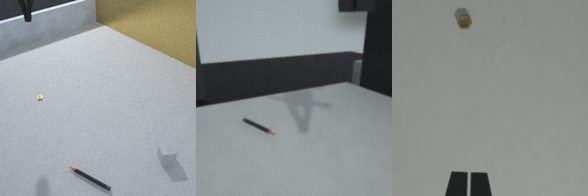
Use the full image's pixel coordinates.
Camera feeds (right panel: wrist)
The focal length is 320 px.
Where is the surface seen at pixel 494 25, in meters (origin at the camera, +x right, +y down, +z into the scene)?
(0.005, -0.071, 0.316)

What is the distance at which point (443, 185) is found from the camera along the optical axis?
0.381 m

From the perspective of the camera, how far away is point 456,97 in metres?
0.341

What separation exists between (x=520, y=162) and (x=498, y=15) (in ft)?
0.561

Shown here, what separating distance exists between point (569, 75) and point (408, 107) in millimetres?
175

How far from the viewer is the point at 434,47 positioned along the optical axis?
0.319m

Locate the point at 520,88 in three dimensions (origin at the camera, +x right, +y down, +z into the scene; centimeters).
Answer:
(3.2, -1.0, 34.2)

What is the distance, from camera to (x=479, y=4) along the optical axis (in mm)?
307

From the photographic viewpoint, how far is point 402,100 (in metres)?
0.338

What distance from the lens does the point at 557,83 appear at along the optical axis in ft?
1.123

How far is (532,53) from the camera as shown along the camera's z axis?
329 millimetres

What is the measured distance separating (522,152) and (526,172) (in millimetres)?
29

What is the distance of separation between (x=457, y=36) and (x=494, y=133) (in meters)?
0.117

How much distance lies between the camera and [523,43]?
32.4cm
